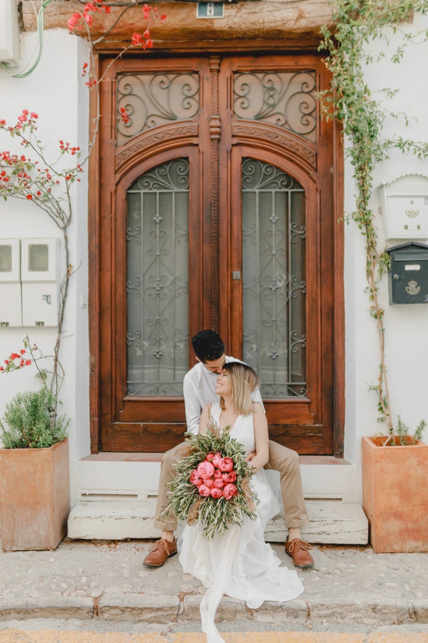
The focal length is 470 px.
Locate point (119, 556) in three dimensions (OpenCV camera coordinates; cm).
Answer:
(-65, 162, 326)

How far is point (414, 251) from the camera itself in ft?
11.6

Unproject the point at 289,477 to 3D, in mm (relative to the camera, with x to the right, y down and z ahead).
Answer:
(526, 1081, 3277)

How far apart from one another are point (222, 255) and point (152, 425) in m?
1.51

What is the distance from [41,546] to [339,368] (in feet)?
8.52

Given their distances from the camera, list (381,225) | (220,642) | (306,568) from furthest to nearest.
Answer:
(381,225) > (306,568) > (220,642)

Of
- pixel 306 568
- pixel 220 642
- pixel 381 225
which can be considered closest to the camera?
pixel 220 642

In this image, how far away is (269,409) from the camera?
3865mm

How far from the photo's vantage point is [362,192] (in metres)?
3.55

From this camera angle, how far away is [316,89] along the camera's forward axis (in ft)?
12.7

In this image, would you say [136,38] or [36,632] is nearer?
[36,632]

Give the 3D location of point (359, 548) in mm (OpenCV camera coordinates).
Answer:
(1037, 1610, 3359)

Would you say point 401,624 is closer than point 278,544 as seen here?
Yes

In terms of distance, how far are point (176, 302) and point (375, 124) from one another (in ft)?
6.70

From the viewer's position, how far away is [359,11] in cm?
346

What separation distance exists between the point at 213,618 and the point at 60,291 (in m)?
2.49

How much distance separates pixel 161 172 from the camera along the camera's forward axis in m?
3.98

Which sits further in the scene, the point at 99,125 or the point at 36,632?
the point at 99,125

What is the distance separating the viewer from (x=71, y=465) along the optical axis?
371cm

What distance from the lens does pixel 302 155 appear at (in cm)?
386

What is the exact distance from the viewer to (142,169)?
3945 millimetres

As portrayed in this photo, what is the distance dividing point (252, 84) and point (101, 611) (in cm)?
394

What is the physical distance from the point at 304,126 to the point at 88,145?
1.79 m
